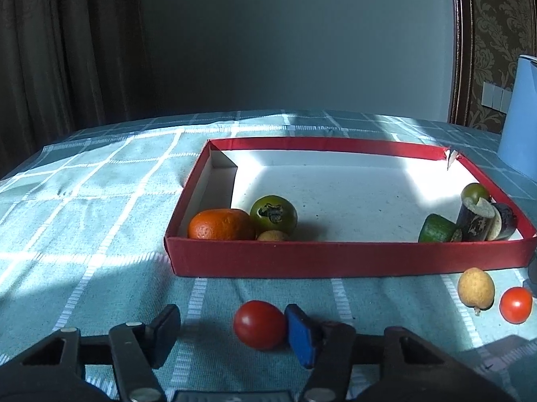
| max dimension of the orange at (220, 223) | 0.04 m |
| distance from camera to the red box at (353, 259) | 0.18 m |
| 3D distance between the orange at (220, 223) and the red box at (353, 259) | 0.09 m |
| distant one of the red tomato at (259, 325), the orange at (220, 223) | The orange |
